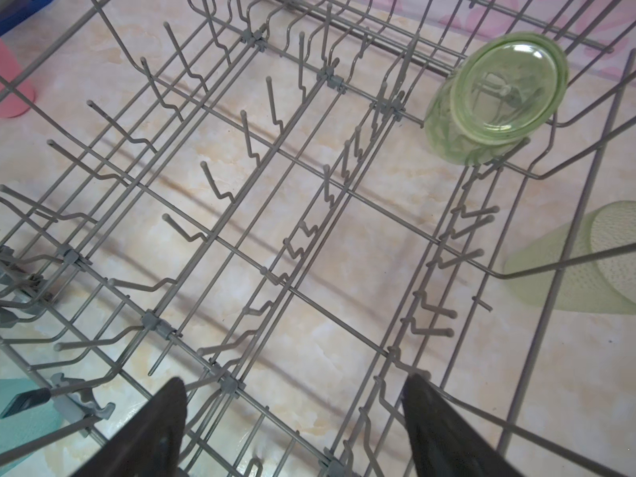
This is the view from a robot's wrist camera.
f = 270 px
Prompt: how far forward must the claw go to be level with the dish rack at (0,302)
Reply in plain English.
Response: Roughly 10.9cm ahead of the tips.

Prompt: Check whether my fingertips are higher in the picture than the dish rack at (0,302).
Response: No.

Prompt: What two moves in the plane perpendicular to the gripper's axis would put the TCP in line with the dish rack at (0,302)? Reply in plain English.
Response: It's 22.9cm to the left and 4.9cm down.

